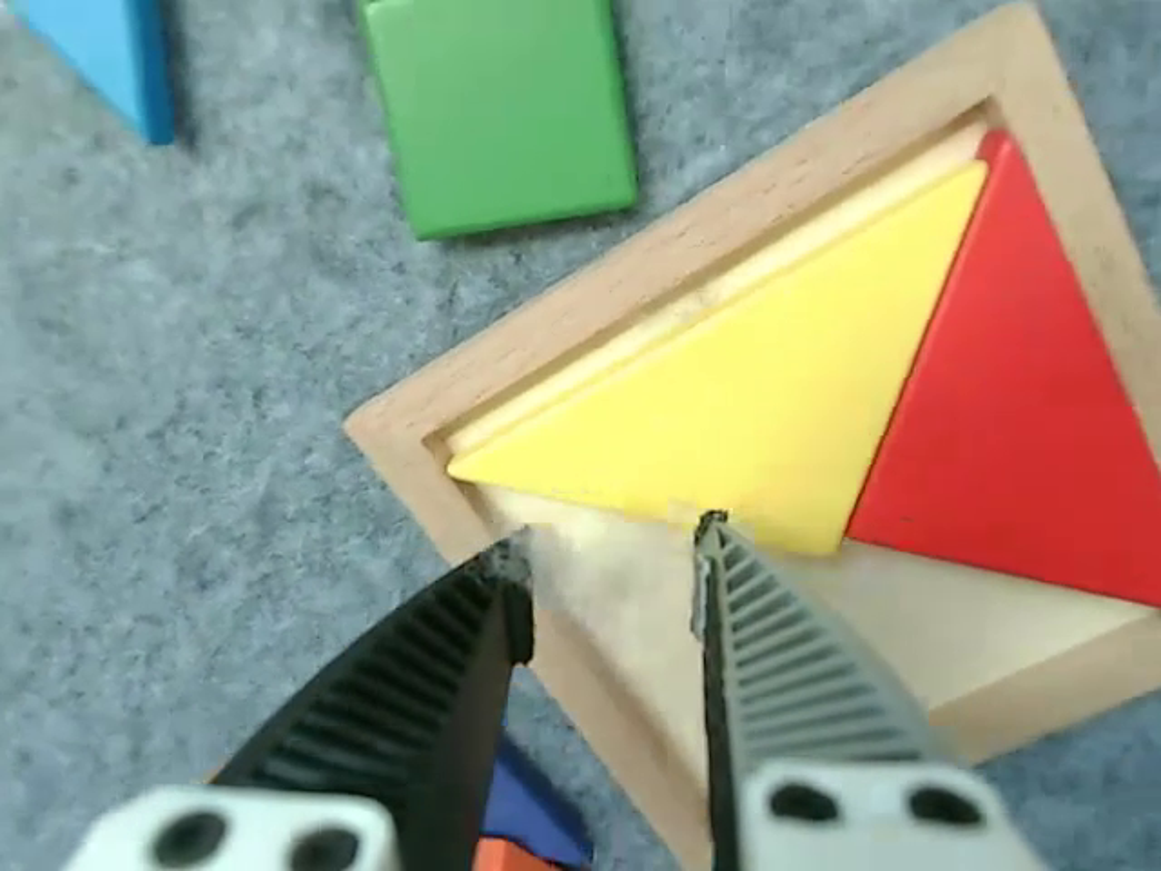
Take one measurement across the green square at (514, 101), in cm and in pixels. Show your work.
Physical size ≈ 3.5 cm
Edges: (386, 122), (625, 84)
Apparent size = sqrt((625 - 386)^2 + (122 - 84)^2) = 242 px
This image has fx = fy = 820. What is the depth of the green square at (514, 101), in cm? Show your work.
Depth = focal length * physical size / apparent size = 820 * 3.5 / 242 = 11.9 cm
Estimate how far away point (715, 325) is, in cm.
12.6
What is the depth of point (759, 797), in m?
0.074
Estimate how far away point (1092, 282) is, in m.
0.123
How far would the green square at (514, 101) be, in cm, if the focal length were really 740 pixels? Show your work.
Depth = focal length * physical size / apparent size = 740 * 3.5 / 242 = 10.7 cm
